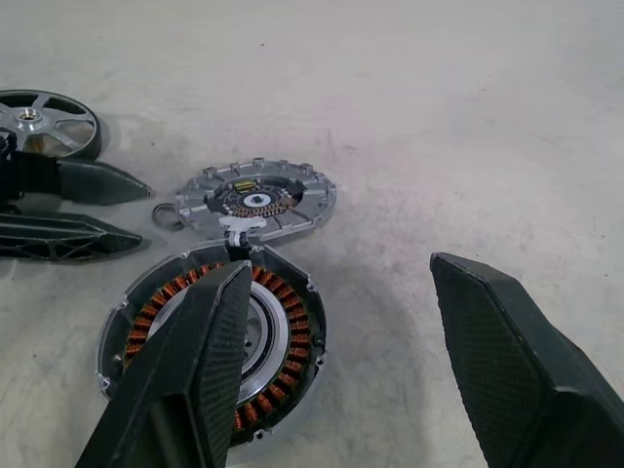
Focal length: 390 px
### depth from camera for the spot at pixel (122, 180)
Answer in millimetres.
around 234 mm

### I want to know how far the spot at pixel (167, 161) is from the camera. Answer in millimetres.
around 269 mm

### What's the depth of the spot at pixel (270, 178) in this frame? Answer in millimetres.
around 247 mm

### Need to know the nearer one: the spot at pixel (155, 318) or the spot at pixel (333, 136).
the spot at pixel (155, 318)

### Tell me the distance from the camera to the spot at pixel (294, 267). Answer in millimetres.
around 177 mm

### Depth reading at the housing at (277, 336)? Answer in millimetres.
around 161 mm

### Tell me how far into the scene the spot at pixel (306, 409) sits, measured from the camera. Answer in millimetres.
around 162 mm

